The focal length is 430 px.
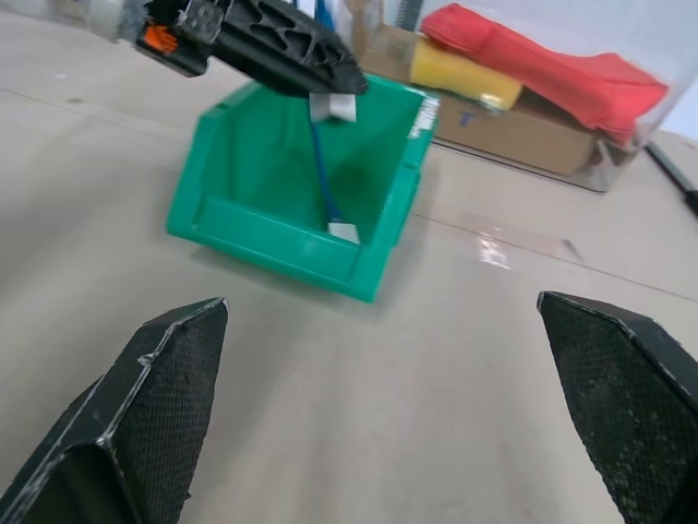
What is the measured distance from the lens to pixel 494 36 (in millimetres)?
370

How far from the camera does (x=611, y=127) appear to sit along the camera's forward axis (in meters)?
0.378

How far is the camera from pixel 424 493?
177 millimetres

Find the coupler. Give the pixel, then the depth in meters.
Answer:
(333, 107), 0.212 meters

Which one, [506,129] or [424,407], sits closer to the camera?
[424,407]

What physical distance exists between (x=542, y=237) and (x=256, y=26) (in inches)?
10.66

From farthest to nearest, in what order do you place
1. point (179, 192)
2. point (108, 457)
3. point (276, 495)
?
point (179, 192) → point (276, 495) → point (108, 457)

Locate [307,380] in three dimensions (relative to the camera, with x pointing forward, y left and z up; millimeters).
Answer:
(208, 18, -57)

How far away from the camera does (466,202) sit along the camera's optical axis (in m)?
0.364

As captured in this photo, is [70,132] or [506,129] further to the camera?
[506,129]

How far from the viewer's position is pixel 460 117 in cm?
41.2

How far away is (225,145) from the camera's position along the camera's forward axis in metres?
0.234

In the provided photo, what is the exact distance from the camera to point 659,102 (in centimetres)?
37.0

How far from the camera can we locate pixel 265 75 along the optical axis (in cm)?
18.9

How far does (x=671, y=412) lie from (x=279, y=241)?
189 millimetres

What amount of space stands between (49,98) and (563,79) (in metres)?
0.433

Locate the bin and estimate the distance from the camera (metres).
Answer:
(272,236), 0.228 metres

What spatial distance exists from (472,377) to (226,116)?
0.617 feet

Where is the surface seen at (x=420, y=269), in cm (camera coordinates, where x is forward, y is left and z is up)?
(28.4, -5.0, -0.5)
